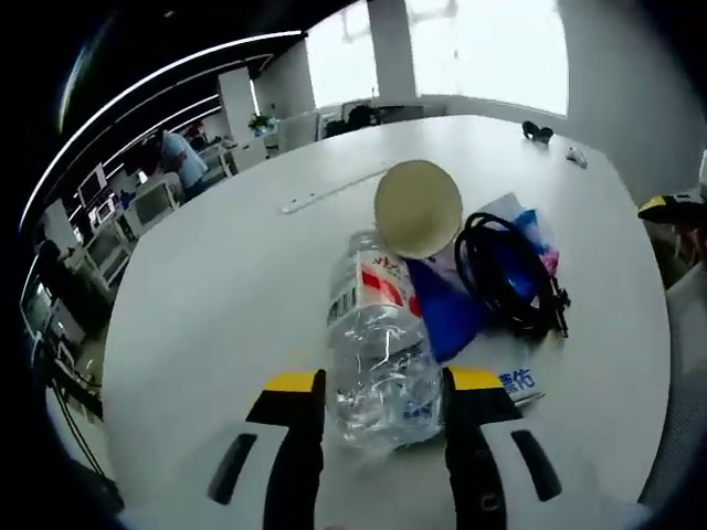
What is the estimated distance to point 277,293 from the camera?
0.226m

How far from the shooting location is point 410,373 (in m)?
0.095

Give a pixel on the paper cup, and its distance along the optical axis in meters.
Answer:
(419, 208), 0.164 meters

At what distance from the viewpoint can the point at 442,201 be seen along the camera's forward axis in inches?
6.46

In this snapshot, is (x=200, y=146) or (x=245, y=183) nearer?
(x=245, y=183)

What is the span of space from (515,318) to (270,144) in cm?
518.0

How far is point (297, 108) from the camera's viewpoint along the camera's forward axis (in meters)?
3.704

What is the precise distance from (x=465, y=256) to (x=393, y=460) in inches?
5.69

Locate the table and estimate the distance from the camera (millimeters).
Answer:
(221, 288), 242 millimeters

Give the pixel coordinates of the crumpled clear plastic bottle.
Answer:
(379, 347)

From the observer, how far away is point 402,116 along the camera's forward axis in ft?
6.953

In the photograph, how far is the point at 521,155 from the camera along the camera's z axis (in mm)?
528

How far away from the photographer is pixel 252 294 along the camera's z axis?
0.229m

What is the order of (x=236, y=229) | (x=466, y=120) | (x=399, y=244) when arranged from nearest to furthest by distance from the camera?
1. (x=399, y=244)
2. (x=236, y=229)
3. (x=466, y=120)

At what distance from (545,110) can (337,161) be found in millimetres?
2164

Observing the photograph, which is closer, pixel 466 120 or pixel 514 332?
pixel 514 332

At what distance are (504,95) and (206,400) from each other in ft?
8.783

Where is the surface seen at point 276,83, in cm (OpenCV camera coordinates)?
(-223.6, -424.6, 361.6)

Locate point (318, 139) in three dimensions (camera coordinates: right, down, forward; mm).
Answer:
(-478, -1103, 1686)

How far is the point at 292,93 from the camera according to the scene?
3.527 meters
